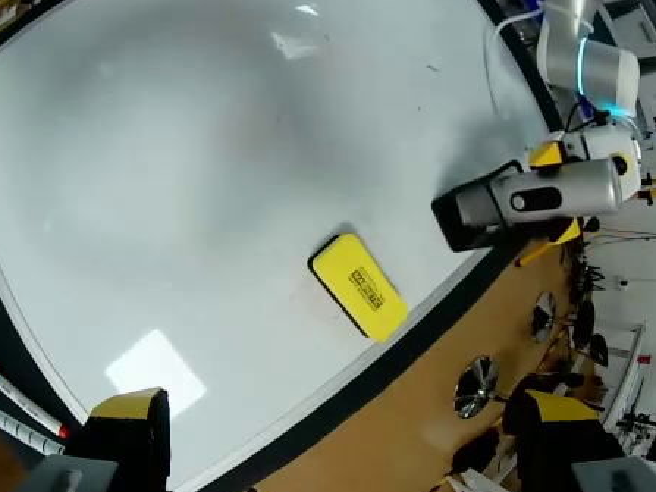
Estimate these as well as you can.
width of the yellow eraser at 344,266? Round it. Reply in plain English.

The real-world width of the yellow eraser at 344,266 is close to 2 inches.

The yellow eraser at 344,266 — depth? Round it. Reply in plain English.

Measured from the camera, the yellow eraser at 344,266 is 11 inches away.

